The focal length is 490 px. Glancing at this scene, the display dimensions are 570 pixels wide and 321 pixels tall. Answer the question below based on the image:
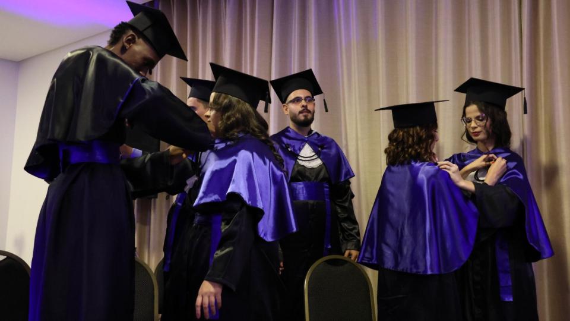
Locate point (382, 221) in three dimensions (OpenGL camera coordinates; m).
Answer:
(0.67, -0.42, -3.39)

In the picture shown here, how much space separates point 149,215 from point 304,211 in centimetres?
285

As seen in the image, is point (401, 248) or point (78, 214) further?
point (401, 248)

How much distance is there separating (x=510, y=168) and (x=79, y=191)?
2795 millimetres

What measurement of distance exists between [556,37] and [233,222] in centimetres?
315

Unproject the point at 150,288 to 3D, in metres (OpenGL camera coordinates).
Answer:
(-0.88, -0.84, -3.23)

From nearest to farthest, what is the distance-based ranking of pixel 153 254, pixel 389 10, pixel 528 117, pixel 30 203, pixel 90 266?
pixel 90 266, pixel 528 117, pixel 389 10, pixel 153 254, pixel 30 203

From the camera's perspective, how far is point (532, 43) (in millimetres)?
4055

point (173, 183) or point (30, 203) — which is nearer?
point (173, 183)

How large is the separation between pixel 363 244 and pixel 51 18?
207 inches

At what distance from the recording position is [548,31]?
396 centimetres

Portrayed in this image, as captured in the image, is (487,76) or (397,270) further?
(487,76)

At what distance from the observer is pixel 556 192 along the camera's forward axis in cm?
378

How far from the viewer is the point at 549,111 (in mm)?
3883

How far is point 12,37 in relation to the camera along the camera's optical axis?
7.12 m

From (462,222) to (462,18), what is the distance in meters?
2.12

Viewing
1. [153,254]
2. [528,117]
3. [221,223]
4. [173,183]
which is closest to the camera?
[221,223]

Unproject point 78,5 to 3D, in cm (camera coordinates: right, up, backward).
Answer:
(-256, 192, -608)

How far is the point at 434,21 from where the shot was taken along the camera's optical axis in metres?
4.53

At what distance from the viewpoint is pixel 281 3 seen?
17.7 ft

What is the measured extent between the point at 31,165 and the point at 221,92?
1014mm

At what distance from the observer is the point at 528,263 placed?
10.7 feet

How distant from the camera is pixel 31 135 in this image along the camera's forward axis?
307 inches
